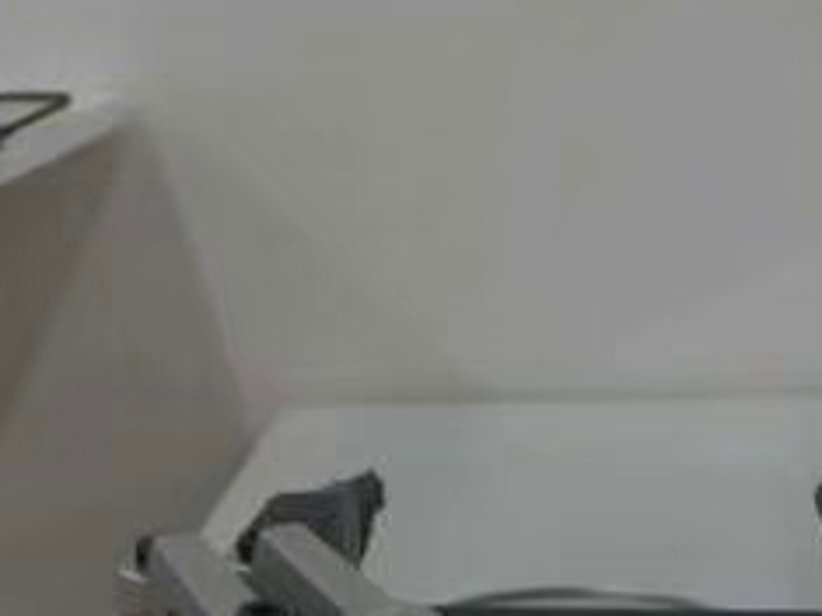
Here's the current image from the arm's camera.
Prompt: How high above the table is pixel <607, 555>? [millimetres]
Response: 0 mm

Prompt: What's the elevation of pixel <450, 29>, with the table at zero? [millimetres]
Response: 229 mm

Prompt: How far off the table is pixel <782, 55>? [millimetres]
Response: 205 mm

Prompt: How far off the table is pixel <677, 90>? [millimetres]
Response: 187 mm

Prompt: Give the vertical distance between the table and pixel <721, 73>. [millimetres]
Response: 196 mm

